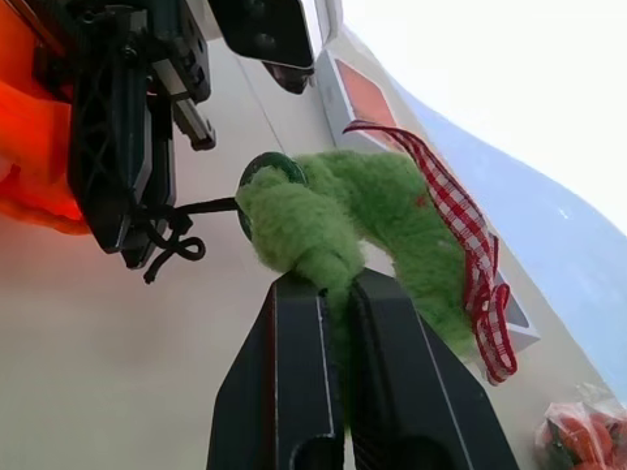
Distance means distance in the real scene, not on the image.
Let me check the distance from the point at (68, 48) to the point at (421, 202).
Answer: 127 millimetres
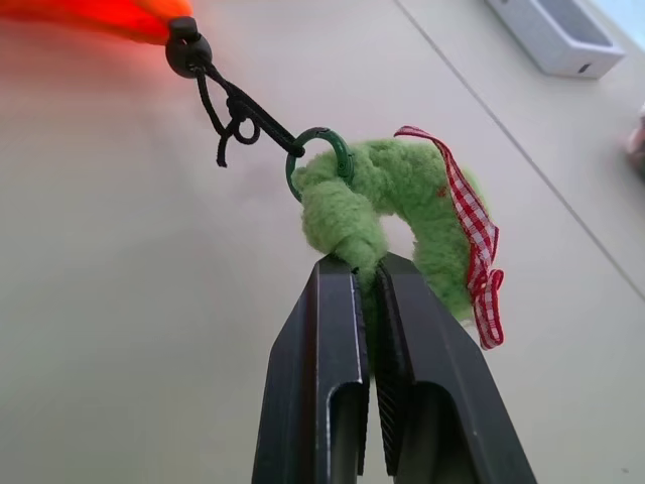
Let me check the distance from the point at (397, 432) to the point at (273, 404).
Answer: 21 millimetres
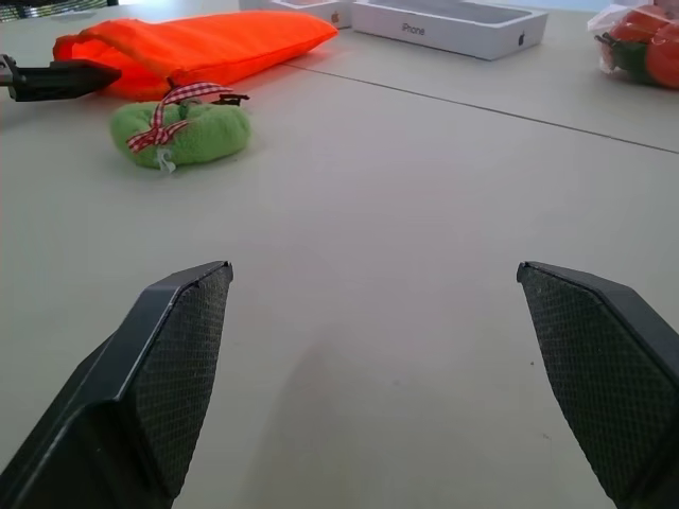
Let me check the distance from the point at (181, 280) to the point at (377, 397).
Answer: 64 millimetres
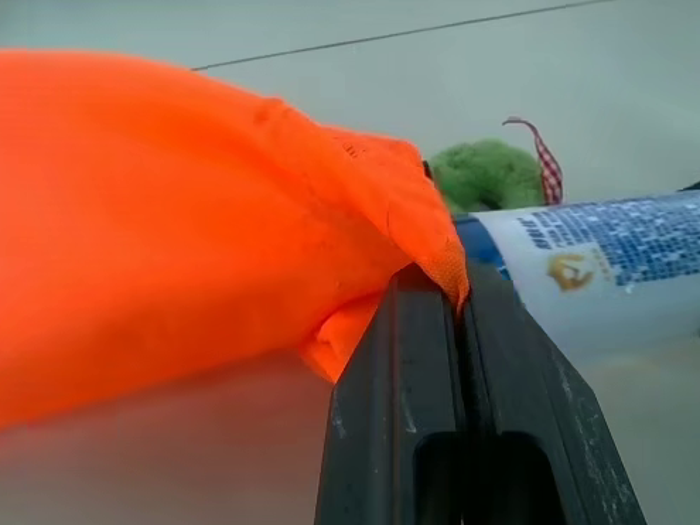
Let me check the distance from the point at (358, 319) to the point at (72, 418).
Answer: 86 millimetres
